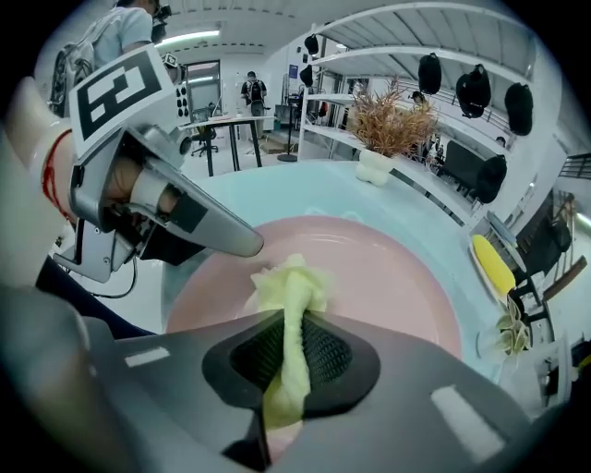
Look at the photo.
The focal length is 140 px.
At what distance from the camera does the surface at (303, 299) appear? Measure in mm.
Around 99 millimeters.

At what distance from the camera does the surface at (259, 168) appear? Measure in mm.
Around 329 millimeters.

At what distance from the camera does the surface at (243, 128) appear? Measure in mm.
Around 2972 millimeters.

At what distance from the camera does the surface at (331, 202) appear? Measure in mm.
Around 248 millimeters.

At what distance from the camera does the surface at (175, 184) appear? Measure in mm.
Around 63 millimeters.

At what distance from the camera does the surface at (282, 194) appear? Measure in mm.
Around 253 millimeters.

